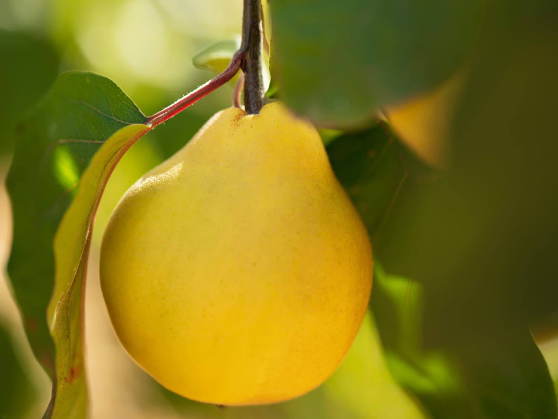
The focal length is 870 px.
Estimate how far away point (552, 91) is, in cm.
19.0
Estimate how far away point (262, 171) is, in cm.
24.6
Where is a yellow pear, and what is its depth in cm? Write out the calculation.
Location: (239, 263)
Endpoints: (212, 402), (270, 104)
Span in the image = √((270 - 212)² + (402 - 104)²) = 304 px
Actual span ≈ 8.4 cm
Distance = focal length · actual span / span in the image = 870 · 8.4 / 304 = 24.0 cm
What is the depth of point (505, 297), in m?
0.188
